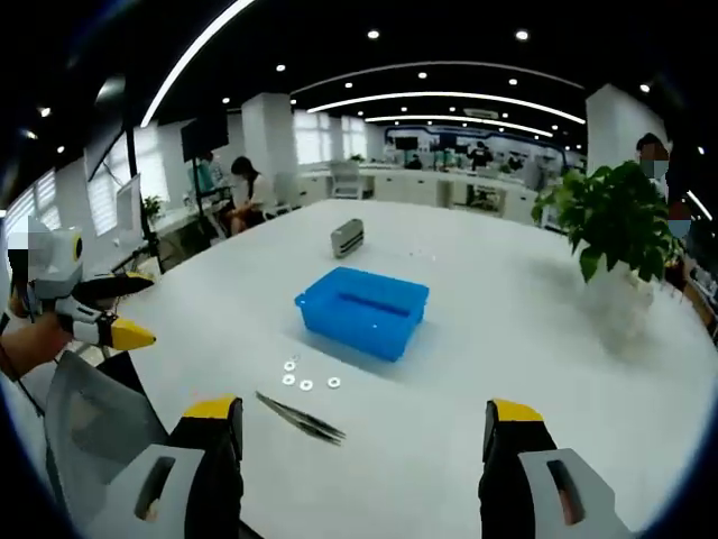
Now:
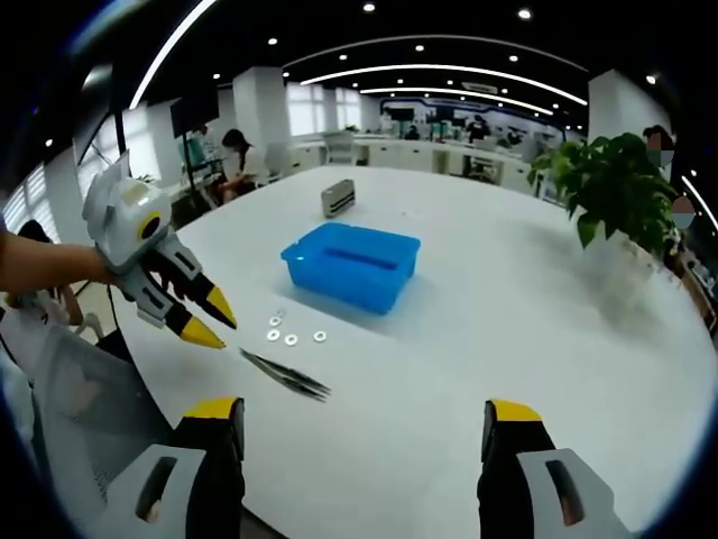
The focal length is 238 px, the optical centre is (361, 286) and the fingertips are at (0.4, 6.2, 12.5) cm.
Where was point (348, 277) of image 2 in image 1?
[359, 326]
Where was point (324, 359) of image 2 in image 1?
[339, 405]
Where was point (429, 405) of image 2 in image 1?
[436, 443]
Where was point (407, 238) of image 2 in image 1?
[416, 285]
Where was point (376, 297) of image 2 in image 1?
[387, 344]
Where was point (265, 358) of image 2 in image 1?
[281, 403]
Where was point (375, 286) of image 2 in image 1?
[386, 334]
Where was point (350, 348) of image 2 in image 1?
[363, 394]
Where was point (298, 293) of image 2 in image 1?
[312, 338]
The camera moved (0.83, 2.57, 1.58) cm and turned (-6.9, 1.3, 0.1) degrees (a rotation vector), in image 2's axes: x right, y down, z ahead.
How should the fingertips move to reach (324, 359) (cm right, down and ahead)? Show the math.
Match in image 1: (339, 405)
Lens distortion: too large to triangulate
Depth ≈ 24.3 cm
Right of the camera ≈ -3.9 cm
Down from the camera ≈ 7.8 cm
From the fingertips = (right, down, depth) - fingertips = (-3.9, 7.8, 24.3) - (0.4, 6.2, 12.5) = (-4.3, 1.6, 11.8) cm
Between the fingers? no
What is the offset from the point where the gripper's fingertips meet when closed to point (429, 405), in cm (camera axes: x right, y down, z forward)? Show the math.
Match in image 1: (436, 443)
Lens distortion: too large to triangulate
Depth ≈ 19.6 cm
Right of the camera ≈ 6.3 cm
Down from the camera ≈ 11.1 cm
From the fingertips = (right, down, depth) - fingertips = (6.3, 11.1, 19.6) - (0.4, 6.2, 12.5) = (5.9, 4.9, 7.1) cm
Between the fingers? no
